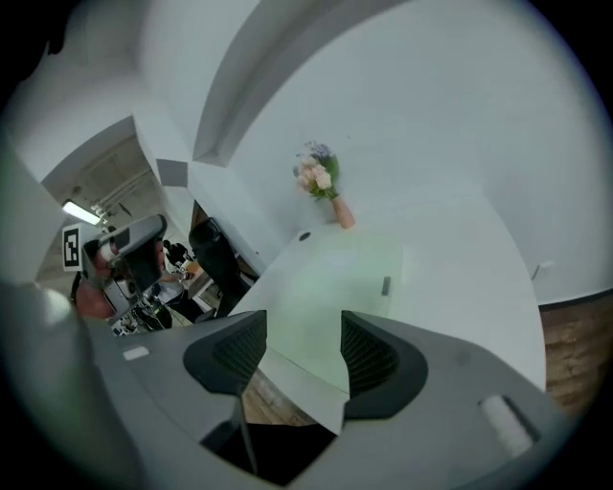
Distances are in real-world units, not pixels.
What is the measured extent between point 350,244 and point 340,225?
16.6cm

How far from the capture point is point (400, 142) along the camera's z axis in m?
0.328

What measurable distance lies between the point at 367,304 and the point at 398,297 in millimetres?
65

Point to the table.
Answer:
(461,258)

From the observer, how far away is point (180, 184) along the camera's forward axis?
2.988 feet

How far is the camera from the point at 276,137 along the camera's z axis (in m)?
0.522

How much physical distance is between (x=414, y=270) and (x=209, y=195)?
1.080m

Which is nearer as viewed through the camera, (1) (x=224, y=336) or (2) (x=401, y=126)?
(1) (x=224, y=336)

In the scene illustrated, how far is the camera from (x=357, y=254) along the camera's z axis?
41.6 cm

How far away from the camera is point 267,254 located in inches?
40.96

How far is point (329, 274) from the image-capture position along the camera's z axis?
16.34 inches

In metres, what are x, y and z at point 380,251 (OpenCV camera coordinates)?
(0.205, 0.022, 0.371)

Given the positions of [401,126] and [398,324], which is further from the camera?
[401,126]

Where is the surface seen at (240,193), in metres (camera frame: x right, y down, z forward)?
(-0.450, -0.340, 0.915)

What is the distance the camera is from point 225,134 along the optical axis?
635 mm

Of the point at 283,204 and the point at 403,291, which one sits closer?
the point at 403,291

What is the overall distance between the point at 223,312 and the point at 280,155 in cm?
117.2

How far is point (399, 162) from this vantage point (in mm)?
368
